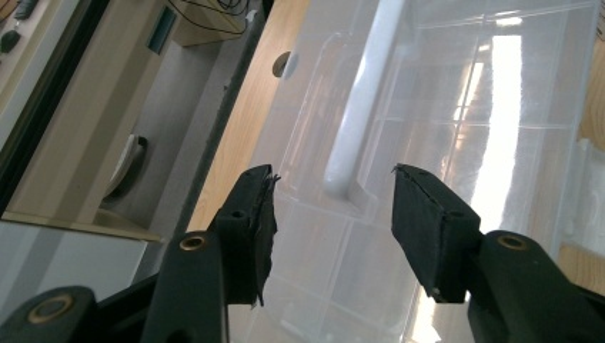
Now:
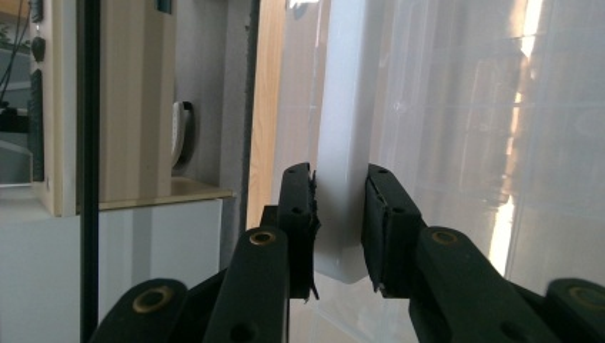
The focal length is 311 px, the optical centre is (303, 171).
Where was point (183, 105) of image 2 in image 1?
[138, 139]
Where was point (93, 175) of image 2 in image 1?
[16, 173]
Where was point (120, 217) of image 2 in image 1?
[21, 233]
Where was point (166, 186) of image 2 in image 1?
[90, 212]
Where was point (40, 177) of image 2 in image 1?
out of view
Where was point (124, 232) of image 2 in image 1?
[18, 251]
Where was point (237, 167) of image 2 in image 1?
[175, 213]
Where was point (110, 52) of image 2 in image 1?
[86, 67]
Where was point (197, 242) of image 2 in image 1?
[102, 284]
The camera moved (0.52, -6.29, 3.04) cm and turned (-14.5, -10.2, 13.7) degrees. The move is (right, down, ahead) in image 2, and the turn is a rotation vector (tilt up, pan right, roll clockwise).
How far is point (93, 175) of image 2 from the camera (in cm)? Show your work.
Match in image 1: (16, 173)
Lens distortion: small
With the camera's turn undone = (16, 173) rotated by (14.5, 10.2, -13.7) degrees = (102, 153)
Disparity in y = 153 - 175 = -22 px
Pixels from centre = 153 - 171 = -18 px
Depth = (focal length * move down - pixels from centre * move ahead) / disparity = (311 * (-6.29) - (-18) * 3.04) / (-22) = (-1956.19 - (-54.72)) / (-22) = -1901.47 / (-22) = 86.4 cm
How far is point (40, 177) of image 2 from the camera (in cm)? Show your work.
Match in image 1: out of view, so can't triangulate
Estimated depth: about 123.1 cm
